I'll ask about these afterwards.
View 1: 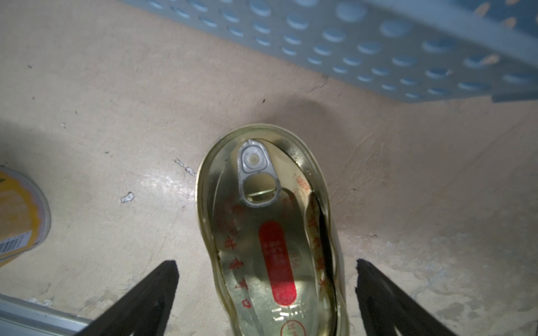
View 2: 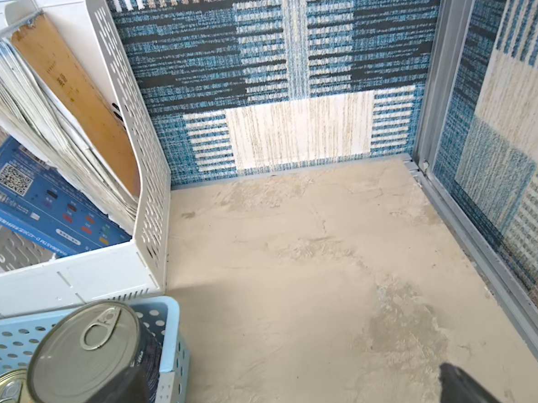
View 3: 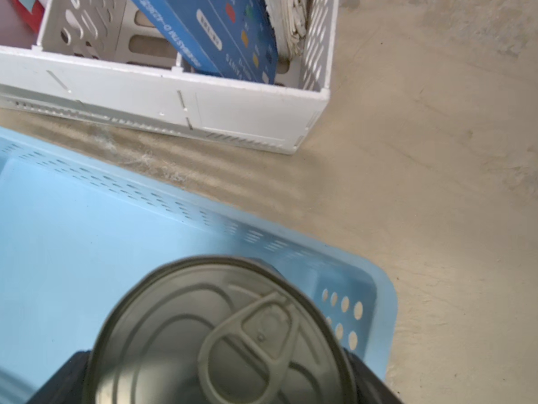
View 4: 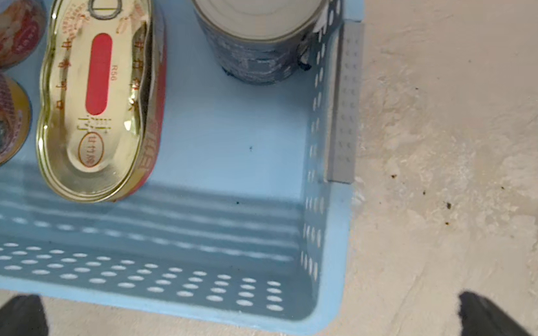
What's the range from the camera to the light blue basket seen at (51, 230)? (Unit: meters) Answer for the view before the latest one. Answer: 0.217 meters from the camera.
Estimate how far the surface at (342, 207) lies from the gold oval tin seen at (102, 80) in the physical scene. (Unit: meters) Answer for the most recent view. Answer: Around 0.162 meters, point to point.
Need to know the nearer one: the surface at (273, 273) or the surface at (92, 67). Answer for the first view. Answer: Going with the surface at (273, 273).
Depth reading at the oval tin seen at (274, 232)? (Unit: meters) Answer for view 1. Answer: 0.101 meters.
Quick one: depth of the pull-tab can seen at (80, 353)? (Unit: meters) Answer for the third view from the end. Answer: The depth is 0.230 meters.
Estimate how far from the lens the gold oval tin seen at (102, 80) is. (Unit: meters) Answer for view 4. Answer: Somewhere near 0.265 meters.
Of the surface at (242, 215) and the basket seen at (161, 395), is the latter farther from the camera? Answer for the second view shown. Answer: No
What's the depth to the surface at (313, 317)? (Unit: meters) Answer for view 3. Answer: That's 0.079 meters.
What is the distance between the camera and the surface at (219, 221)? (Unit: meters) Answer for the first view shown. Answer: Roughly 0.100 meters.
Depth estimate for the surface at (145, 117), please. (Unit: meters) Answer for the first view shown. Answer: It's roughly 0.134 meters from the lens.
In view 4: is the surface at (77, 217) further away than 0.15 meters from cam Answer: Yes
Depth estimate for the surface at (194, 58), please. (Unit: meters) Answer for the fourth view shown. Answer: Estimated at 0.310 meters.
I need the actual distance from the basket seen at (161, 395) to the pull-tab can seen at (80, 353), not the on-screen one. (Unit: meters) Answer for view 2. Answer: Roughly 0.065 meters.
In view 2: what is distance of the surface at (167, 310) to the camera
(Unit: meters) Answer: Maybe 0.287 meters.
